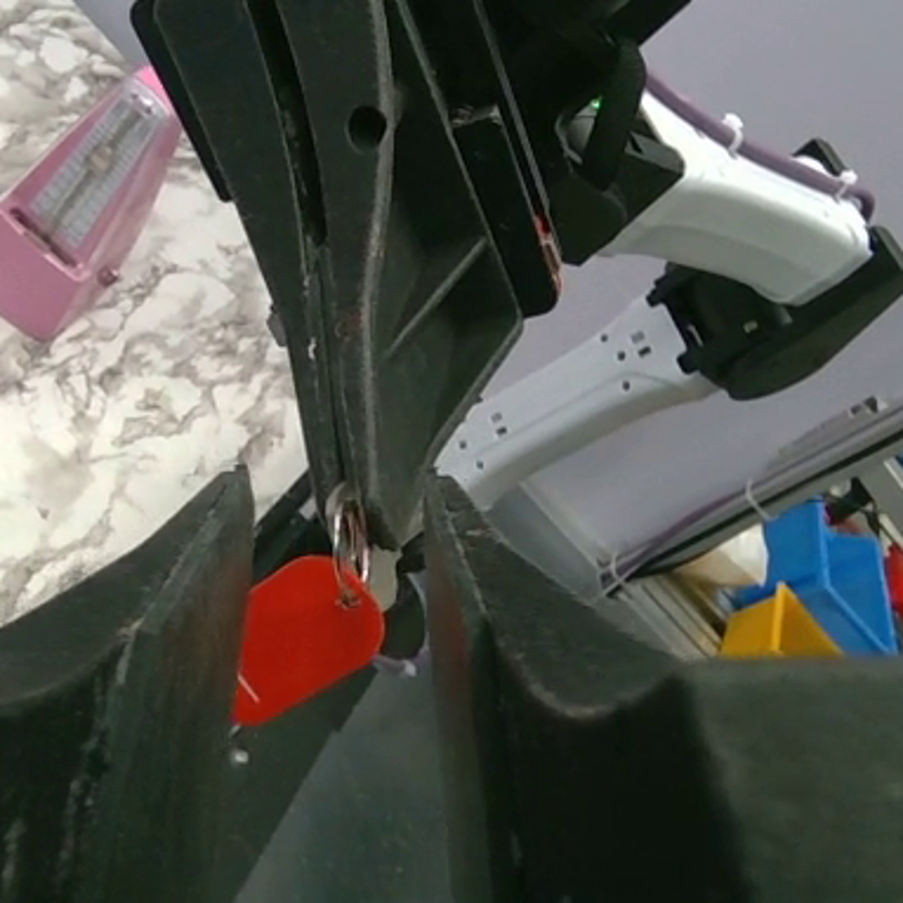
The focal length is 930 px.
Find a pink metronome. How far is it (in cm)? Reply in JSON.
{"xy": [48, 248], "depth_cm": 63.7}
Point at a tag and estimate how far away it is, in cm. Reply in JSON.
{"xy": [310, 633], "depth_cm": 16.2}
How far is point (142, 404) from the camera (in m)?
0.702
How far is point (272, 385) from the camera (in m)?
0.806
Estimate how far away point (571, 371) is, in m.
0.581
